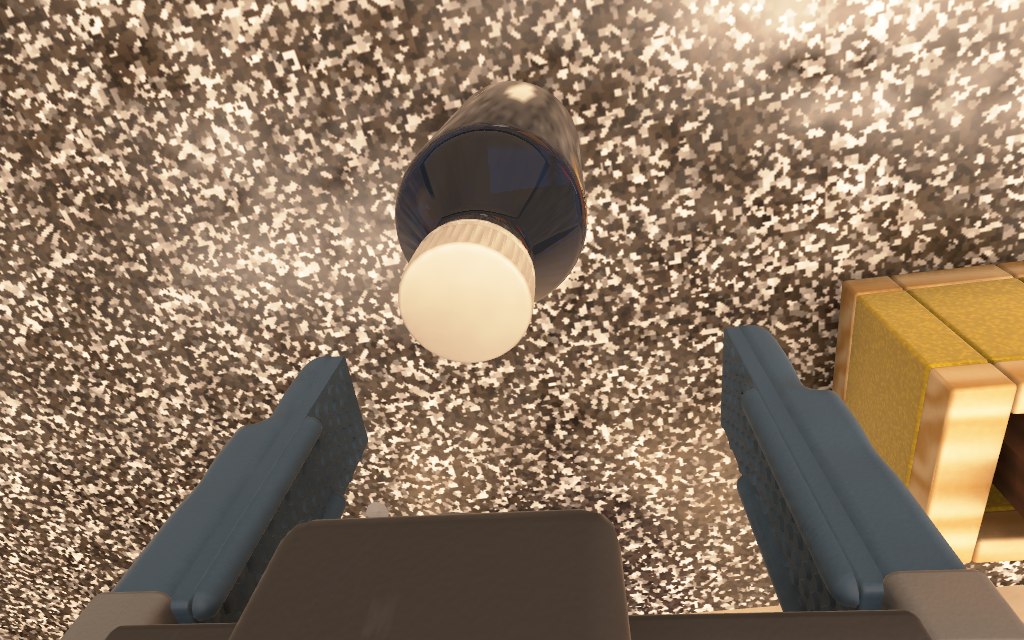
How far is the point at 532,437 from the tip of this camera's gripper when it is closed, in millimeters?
245

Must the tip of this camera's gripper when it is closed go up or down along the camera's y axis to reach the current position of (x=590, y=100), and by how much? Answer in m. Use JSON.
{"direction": "up", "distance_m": 0.125}

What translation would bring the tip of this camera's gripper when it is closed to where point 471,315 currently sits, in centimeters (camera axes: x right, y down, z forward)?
(-1.6, -1.9, -0.7)

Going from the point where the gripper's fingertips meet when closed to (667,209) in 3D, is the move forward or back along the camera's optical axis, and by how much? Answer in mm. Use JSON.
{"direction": "forward", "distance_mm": 160}

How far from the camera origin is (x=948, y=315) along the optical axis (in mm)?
282

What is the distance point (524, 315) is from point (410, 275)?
1.16 inches

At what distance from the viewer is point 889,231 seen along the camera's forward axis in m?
0.314

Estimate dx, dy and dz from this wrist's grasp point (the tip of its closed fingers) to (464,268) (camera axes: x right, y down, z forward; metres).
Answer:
(-0.017, -0.030, -0.013)

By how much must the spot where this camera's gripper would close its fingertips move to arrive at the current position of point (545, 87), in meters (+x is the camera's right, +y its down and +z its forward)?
(0.011, -0.131, 0.136)

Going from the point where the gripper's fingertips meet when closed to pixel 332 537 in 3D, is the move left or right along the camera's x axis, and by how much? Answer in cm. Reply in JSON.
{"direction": "left", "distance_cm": 2.2}

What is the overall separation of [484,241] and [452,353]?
31 millimetres

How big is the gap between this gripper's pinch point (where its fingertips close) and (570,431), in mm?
241

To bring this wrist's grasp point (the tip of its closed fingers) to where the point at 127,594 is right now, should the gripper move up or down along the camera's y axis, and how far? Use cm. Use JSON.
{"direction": "down", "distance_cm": 2.4}

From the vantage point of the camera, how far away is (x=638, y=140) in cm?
30.2

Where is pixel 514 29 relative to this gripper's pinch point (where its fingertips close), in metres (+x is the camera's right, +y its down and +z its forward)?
(-0.004, -0.154, 0.125)

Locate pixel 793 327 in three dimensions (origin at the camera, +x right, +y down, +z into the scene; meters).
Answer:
(0.161, 0.004, 0.344)

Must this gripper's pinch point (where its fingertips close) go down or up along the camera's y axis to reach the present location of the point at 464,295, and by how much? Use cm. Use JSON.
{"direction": "up", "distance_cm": 2.4}

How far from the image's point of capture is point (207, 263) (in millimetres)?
351

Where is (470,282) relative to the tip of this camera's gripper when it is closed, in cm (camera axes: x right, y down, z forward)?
(-1.6, -2.7, -1.1)
